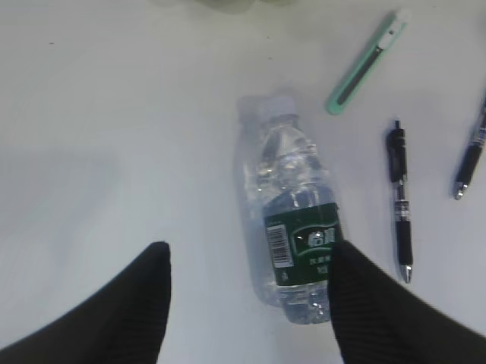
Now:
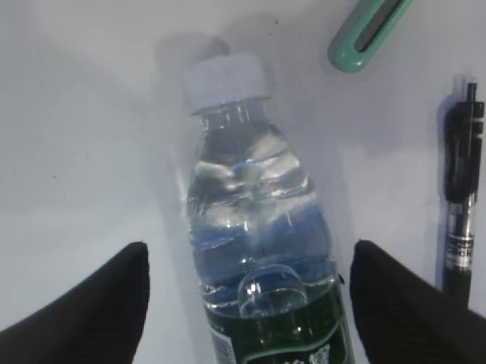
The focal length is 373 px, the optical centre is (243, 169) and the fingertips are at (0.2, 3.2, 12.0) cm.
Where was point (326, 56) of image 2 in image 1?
[323, 107]
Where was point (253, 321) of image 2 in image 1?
[295, 211]
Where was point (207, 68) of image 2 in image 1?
[267, 102]
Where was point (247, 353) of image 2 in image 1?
[294, 228]
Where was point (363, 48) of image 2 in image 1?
[341, 102]
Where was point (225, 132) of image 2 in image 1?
[276, 130]
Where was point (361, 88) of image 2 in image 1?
[341, 123]
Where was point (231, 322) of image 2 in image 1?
[284, 214]
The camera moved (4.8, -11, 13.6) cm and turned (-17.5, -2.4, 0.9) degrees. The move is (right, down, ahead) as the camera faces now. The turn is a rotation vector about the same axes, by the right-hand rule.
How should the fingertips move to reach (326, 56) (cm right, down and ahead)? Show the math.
Match in image 1: (323, 107)
Lens distortion: small
Corrected for the turn = (323, 107) rotated by (17.5, 2.4, -0.9) degrees = (347, -24)
Shift in y = -24 - 56 = -80 px
Pixels from centre = -24 - 169 = -193 px
Depth = (focal length * move down - pixels from centre * move ahead) / shift = (373 * (-11) - (-193) * 13.6) / (-80) = (-4103 - (-2624.8)) / (-80) = -1478.2 / (-80) = 18.5 cm
Right of the camera = (x - centre x) * depth / focal length = (326 - 243) * 18.5 / 373 = 4.1 cm
Down from the camera = (y - centre y) * depth / focal length = (56 - 169) * 18.5 / 373 = -5.6 cm
From the fingertips = (right, down, depth) - fingertips = (4.1, -5.6, 18.5) - (0.2, 3.2, 12.0) = (3.9, -8.8, 6.5) cm
If I closed now, would that point be between the fingertips? no
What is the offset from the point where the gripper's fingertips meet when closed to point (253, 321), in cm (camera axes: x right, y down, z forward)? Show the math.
Match in image 1: (295, 211)
Lens distortion: small
Corrected for the turn = (295, 211) rotated by (17.5, 2.4, -0.9) degrees = (312, 95)
Shift in y = 95 - 321 = -226 px
Pixels from centre = 95 - 169 = -74 px
Depth = (focal length * move down - pixels from centre * move ahead) / shift = (373 * (-11) - (-74) * 13.6) / (-226) = (-4103 - (-1006.4)) / (-226) = -3096.6 / (-226) = 13.7 cm
Right of the camera = (x - centre x) * depth / focal length = (253 - 243) * 13.7 / 373 = 0.4 cm
Down from the camera = (y - centre y) * depth / focal length = (321 - 169) * 13.7 / 373 = 5.6 cm
From the fingertips = (right, down, depth) - fingertips = (0.4, 5.6, 13.7) - (0.2, 3.2, 12.0) = (0.2, 2.4, 1.7) cm
If I closed now, would that point be between the fingertips? no
